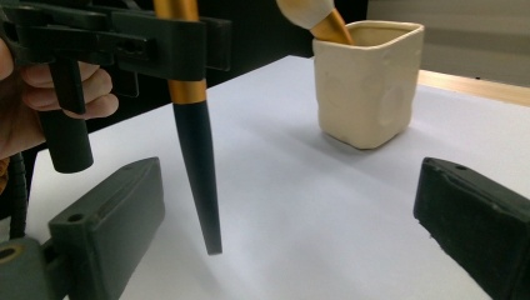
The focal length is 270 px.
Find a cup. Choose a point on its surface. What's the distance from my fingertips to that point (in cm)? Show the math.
Where the fingertips would meet: pixel (285, 165), depth ≈ 11.2 cm
Cup: pixel (366, 71), depth ≈ 23.0 cm
Forward = object depth − fingertip depth = 23.0 − 11.2 = 11.8 cm
Right of the fingertips ≈ 7.8 cm
Down from the fingertips ≈ -7.2 cm
Straight-line distance = √(forward² + right² + down²) = √(11.8² + 7.8² + (-7.2)²) = 15.9 cm
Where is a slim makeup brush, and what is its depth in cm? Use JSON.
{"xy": [186, 90], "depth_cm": 11.8}
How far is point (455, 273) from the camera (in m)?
0.171
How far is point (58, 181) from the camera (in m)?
0.336
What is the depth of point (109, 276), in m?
0.061
